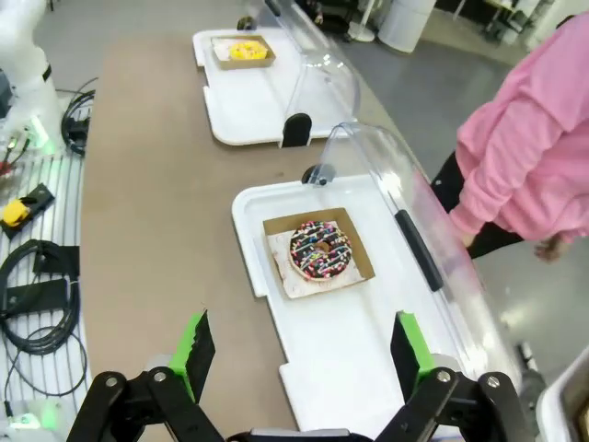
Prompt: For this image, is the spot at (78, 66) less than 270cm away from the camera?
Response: Yes

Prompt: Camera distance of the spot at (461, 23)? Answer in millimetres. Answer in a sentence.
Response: The spot at (461, 23) is at a depth of 4313mm.

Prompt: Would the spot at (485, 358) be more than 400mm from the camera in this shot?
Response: No

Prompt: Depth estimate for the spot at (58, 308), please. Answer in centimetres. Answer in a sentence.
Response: Looking through the camera, the spot at (58, 308) is about 50.2cm away.

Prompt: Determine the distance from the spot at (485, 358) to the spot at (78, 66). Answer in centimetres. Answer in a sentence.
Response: Between the spot at (485, 358) and the spot at (78, 66), the distance is 261.9cm.

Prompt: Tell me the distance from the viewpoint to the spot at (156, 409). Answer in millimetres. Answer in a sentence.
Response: The spot at (156, 409) has a depth from the camera of 87mm.

